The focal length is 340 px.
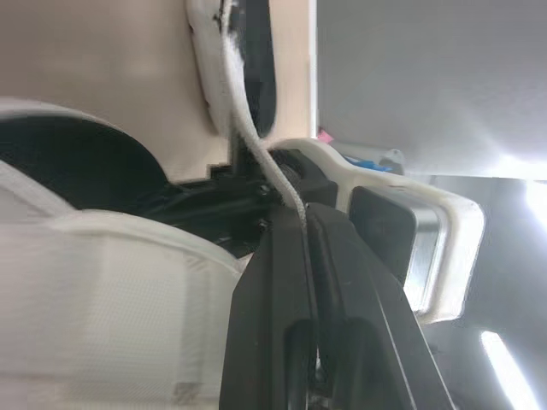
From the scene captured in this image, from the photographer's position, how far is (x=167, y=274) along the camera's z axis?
84 millimetres

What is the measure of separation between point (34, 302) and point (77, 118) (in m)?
0.062

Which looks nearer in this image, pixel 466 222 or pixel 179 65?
pixel 466 222

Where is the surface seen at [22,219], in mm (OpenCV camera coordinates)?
(-57, 4, 75)

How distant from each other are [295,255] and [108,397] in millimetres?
51

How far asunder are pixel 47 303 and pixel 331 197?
0.102 metres

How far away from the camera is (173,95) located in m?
0.185

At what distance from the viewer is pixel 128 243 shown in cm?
8.2

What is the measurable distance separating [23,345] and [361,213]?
106mm

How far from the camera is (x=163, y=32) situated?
17.1cm

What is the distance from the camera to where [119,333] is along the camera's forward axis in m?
0.074

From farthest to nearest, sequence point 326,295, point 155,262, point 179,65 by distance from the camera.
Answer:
point 179,65
point 155,262
point 326,295

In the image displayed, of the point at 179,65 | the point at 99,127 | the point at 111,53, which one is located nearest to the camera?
the point at 99,127

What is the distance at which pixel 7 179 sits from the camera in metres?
0.074

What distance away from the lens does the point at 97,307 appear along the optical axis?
0.241 ft

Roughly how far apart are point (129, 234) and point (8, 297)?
0.026m

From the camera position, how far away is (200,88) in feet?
0.703

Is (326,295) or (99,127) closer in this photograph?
(326,295)

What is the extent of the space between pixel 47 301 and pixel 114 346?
0.017 meters

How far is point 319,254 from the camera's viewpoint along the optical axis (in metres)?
0.072

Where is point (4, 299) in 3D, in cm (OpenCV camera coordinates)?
(-5.4, 2.0, 6.6)

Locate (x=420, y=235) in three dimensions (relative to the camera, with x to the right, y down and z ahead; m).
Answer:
(0.043, 0.010, 0.100)

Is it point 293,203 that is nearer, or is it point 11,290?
point 11,290
